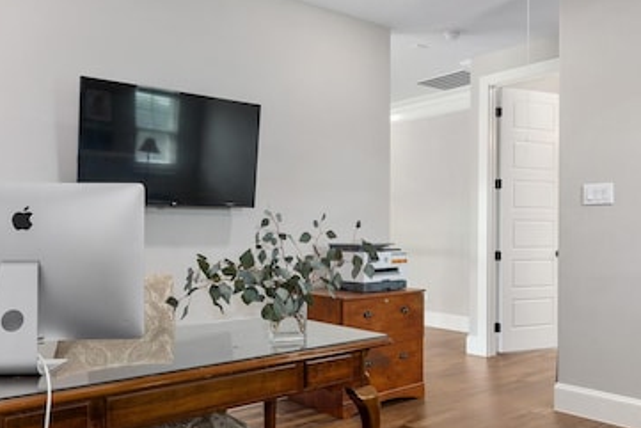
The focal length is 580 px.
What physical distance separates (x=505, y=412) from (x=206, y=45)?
2.92 metres

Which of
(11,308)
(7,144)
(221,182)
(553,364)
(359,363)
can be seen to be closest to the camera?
(11,308)

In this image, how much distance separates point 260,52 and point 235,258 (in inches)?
54.0

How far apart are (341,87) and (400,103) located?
2903 millimetres

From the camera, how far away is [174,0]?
350cm

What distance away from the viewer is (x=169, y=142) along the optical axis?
3.30m

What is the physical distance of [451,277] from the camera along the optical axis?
6.61 meters

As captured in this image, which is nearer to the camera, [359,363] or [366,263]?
[359,363]

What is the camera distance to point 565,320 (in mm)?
3751

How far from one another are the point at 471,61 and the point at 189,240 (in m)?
3.26

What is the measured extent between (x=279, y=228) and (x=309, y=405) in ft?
3.86

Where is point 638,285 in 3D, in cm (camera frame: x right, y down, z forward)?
(180, 41, 346)

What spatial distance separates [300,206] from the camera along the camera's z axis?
161 inches

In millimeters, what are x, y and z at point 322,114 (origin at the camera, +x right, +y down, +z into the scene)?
(2, -708, 4233)

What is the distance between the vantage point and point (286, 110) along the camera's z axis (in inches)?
158

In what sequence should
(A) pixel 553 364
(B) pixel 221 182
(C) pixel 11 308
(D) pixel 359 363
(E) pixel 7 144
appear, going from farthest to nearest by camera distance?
(A) pixel 553 364 → (B) pixel 221 182 → (E) pixel 7 144 → (D) pixel 359 363 → (C) pixel 11 308

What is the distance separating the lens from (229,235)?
3707mm

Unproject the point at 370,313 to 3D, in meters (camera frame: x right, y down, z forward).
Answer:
(0.31, 0.63, 3.70)

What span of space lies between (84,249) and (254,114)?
8.10 feet

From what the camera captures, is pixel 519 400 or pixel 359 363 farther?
pixel 519 400

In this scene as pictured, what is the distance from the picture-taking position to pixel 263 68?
12.8 ft

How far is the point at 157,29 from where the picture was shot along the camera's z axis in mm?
3416

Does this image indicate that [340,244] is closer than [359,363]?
No
